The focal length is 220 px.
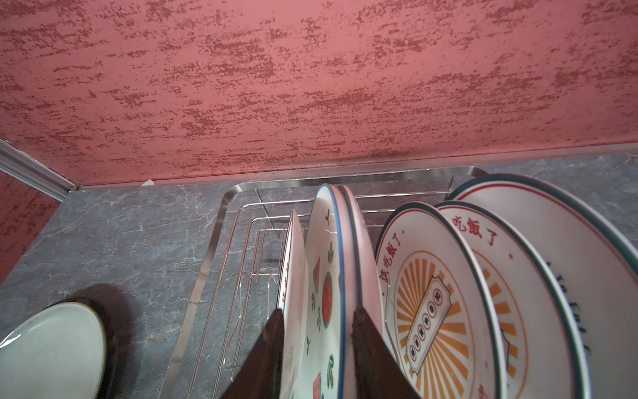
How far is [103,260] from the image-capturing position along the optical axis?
39.7 cm

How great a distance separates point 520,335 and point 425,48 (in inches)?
10.73

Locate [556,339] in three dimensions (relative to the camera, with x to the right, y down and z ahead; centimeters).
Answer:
(12.2, 6.9, 11.3)

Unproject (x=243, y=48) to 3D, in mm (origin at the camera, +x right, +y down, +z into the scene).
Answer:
(-87, -166, 273)

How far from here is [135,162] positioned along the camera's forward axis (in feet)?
1.534

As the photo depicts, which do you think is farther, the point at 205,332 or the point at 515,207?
the point at 205,332

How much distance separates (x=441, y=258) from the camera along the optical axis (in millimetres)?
171

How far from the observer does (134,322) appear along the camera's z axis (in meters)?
0.329

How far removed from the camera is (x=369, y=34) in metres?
0.254

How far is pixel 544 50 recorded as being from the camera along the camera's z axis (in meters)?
0.260

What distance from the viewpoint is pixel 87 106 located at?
13.97 inches

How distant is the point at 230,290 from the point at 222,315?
32 millimetres

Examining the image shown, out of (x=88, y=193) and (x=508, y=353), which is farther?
(x=88, y=193)

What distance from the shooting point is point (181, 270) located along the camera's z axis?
0.362 meters

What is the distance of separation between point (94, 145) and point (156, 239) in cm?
21.4

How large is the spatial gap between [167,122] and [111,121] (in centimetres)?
9.7

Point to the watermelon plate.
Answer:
(326, 287)

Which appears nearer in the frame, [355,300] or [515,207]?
[355,300]
